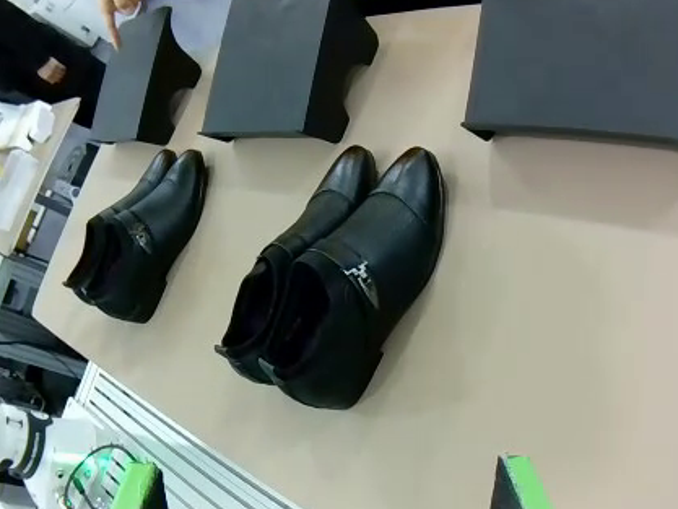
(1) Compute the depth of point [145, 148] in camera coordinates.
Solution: It's 1033 millimetres away.
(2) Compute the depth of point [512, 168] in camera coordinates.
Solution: It's 544 millimetres away.
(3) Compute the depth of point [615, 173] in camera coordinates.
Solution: It's 476 millimetres away.
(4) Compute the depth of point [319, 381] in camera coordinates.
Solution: It's 505 millimetres away.
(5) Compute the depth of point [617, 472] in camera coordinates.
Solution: It's 383 millimetres away.
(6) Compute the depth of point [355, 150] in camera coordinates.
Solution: It's 632 millimetres away.
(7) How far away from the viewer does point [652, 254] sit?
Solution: 431 millimetres, roughly.
